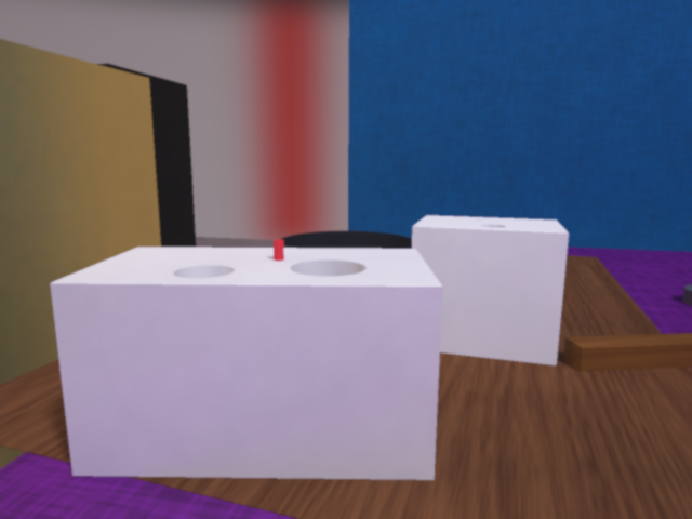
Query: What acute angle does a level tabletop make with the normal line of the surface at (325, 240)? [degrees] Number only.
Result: 0
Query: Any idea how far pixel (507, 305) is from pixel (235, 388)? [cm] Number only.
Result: 17.9
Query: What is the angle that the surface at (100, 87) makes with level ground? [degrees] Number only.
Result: 90
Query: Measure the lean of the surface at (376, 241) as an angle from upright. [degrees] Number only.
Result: 0
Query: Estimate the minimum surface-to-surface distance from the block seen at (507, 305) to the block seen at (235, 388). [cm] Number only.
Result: 5.9
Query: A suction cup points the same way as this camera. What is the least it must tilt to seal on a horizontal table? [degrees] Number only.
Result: 79
